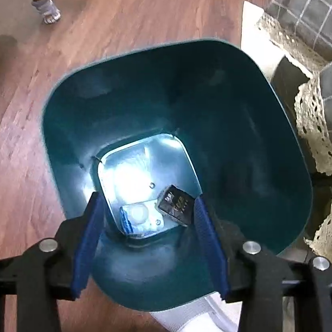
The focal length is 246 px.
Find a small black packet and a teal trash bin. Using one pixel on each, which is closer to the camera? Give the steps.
Small black packet: at (176, 205), depth: about 43.5 cm
Teal trash bin: at (230, 96), depth: about 29.5 cm
Depths: 29.5 < 43.5
Answer: teal trash bin
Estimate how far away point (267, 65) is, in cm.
58.2
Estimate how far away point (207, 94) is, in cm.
33.0
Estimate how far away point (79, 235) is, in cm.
8.5
